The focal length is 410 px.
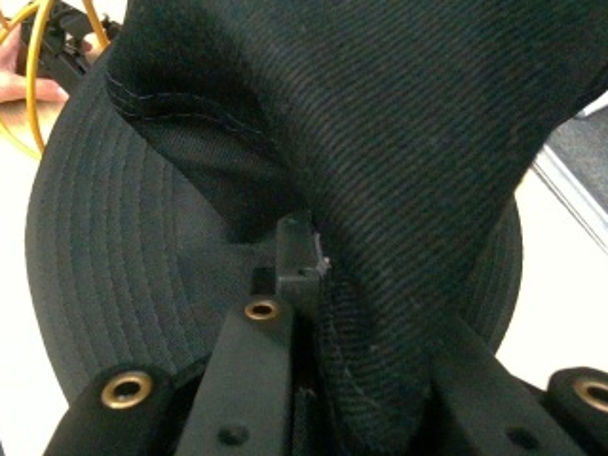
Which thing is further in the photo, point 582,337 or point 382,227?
point 582,337

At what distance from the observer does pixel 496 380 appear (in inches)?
2.50

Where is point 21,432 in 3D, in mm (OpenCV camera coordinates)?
(-243, 176, 338)

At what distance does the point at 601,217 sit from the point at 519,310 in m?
1.24

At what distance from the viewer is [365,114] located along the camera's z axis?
55 millimetres

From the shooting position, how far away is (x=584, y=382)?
0.06 m

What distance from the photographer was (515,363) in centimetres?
41.4

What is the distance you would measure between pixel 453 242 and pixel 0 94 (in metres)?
0.50

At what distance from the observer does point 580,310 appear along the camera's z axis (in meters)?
0.45

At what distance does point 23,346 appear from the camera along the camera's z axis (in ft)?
1.19

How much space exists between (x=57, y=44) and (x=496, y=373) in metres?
0.45

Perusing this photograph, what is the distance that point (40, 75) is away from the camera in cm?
40.3

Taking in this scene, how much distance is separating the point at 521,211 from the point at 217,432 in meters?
0.50

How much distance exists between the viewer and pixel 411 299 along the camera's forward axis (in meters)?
0.06

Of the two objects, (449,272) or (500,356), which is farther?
(500,356)

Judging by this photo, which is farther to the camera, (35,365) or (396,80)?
(35,365)

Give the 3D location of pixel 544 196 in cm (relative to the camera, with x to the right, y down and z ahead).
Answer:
(27.7, -3.6, 49.5)
